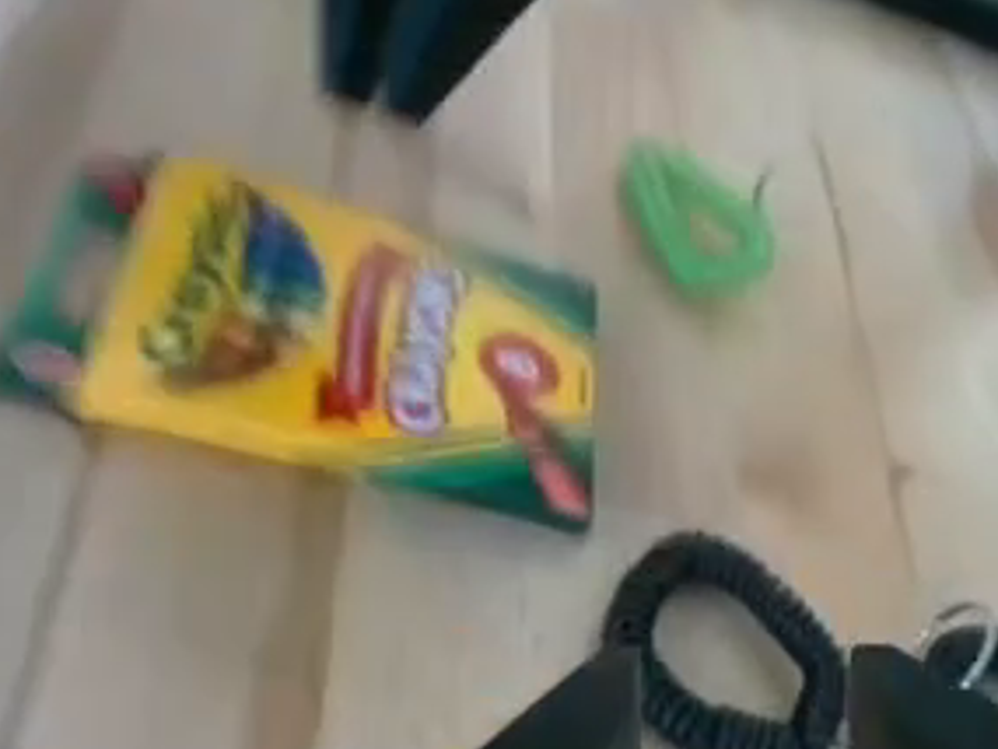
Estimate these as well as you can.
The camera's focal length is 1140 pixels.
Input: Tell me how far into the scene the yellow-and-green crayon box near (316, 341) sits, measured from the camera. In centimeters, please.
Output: 22.3 centimeters
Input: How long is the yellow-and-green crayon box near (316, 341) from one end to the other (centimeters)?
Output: 9.7 centimeters
